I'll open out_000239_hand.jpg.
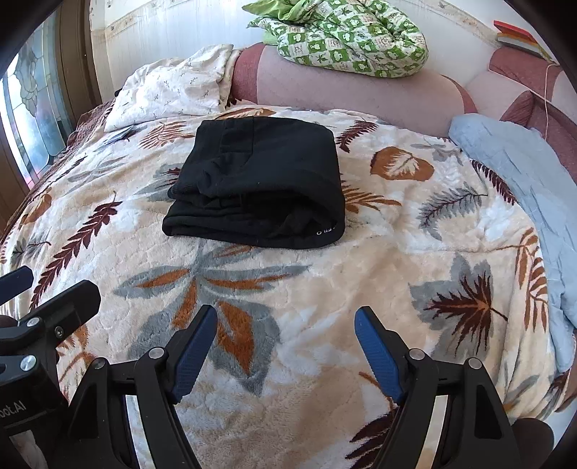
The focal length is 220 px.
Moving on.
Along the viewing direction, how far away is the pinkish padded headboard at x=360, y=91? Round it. Depth: 45 centimetres.
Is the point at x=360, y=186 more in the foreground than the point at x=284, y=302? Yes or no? no
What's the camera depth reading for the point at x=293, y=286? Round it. The depth is 17 centimetres.
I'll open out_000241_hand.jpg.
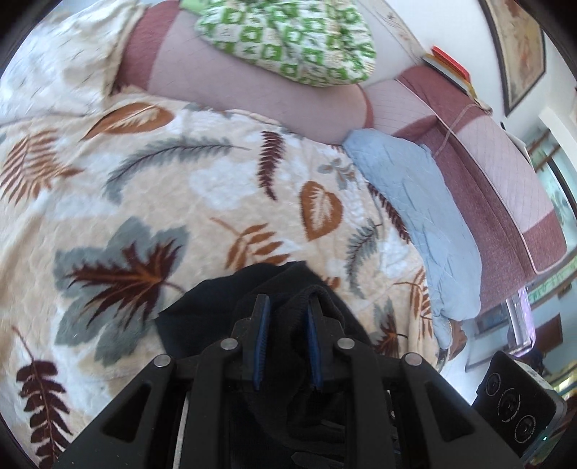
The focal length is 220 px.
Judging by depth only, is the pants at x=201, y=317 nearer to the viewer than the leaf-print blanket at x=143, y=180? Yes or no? yes
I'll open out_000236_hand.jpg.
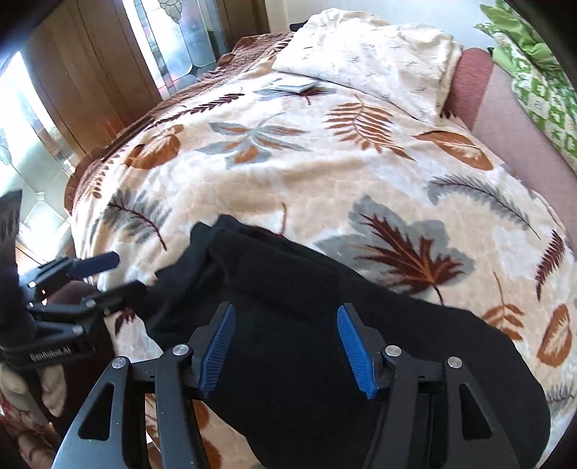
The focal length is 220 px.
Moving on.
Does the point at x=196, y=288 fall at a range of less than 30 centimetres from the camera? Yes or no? yes
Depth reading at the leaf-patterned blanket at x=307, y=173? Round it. Roughly 24 centimetres from the viewpoint.
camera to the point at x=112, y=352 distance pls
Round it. The point at x=112, y=352 sits about 18 centimetres away.
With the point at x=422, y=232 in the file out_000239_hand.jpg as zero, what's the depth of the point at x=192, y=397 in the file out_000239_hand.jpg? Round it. -10 centimetres.
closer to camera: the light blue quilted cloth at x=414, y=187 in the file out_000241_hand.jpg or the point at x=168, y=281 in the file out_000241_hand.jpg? That's the point at x=168, y=281 in the file out_000241_hand.jpg.
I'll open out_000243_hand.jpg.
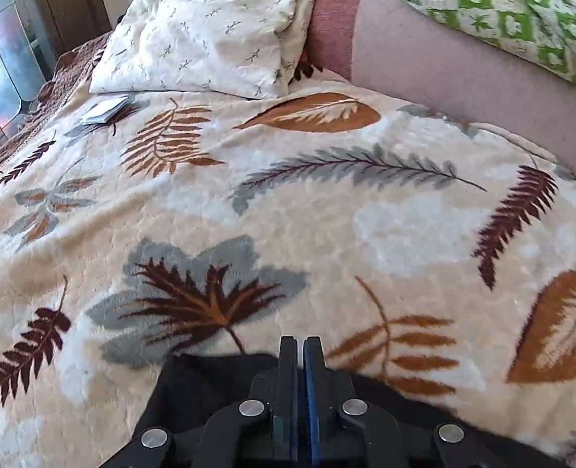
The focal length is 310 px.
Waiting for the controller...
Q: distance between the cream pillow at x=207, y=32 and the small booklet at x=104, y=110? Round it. Estimated: 20 centimetres.
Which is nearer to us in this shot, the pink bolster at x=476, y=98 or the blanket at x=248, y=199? The nearer one is the blanket.
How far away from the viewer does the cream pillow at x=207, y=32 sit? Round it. Maybe 37 centimetres.
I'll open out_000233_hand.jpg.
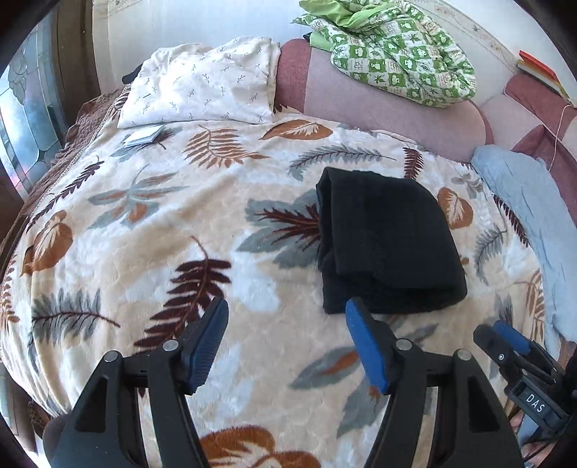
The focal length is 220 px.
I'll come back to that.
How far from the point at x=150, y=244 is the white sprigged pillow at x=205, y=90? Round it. That's roughly 38 centimetres.
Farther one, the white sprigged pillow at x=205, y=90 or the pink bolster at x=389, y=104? The pink bolster is deeper.
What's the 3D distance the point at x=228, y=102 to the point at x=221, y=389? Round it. Around 50 centimetres.
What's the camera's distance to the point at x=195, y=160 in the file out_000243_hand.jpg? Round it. That's 32 centimetres.
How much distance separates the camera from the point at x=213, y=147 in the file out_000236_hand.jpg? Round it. It's roughly 29 centimetres from the lens.
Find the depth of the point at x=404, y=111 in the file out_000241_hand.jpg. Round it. About 66 centimetres from the camera.
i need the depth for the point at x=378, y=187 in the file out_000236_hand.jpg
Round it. Approximately 23 centimetres.
